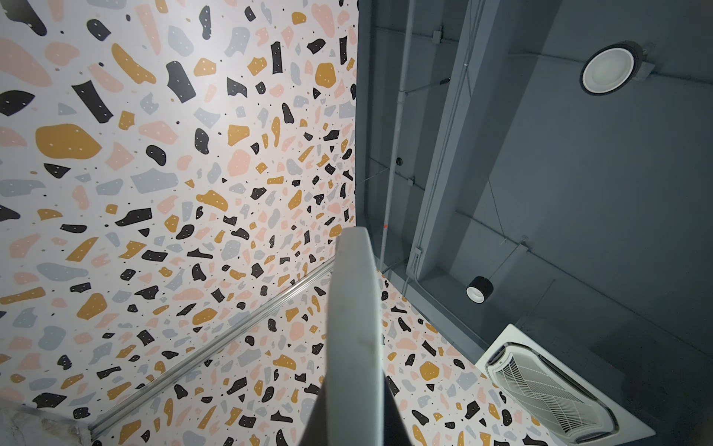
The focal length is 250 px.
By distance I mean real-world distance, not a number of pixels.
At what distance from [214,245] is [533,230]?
9.155ft

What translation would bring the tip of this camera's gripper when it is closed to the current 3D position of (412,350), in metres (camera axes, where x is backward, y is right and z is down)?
(-0.774, 0.207, 0.334)

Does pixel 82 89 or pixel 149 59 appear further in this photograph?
pixel 149 59

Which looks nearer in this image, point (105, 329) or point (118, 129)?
point (118, 129)

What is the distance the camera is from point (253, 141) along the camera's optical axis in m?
0.58

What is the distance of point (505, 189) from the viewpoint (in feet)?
8.09

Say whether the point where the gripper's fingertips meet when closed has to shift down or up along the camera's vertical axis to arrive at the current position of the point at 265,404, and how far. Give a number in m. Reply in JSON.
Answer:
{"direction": "down", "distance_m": 0.421}

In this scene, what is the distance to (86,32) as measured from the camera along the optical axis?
1.118 feet

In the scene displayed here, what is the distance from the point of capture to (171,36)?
0.40 meters

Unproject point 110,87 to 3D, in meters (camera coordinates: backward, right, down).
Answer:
(-0.385, -0.371, -0.209)

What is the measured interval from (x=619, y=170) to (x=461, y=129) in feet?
3.77

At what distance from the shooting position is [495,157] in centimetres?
241.7

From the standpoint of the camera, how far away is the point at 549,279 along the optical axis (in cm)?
252.2

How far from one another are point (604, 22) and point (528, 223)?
4.778 ft

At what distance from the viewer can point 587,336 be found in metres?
2.46

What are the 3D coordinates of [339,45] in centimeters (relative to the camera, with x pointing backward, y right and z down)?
(-61.1, -3.1, -42.6)

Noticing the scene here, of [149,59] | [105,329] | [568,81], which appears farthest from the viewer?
[568,81]

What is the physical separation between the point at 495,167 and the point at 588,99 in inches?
30.26

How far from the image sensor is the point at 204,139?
50.9 cm

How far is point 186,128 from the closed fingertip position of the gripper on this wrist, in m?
0.55

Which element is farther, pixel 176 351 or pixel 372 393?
pixel 176 351

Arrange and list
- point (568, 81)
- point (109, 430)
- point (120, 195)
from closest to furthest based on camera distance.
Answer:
point (120, 195)
point (109, 430)
point (568, 81)

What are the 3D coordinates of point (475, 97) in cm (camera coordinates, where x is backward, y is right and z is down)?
(-201.9, 99.9, -101.4)

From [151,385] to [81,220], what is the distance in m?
0.53

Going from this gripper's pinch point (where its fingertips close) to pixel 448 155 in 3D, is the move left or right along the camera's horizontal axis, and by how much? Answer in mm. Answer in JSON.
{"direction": "right", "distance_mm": 890}

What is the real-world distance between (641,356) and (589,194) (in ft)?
4.80

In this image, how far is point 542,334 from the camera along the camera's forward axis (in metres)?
2.13
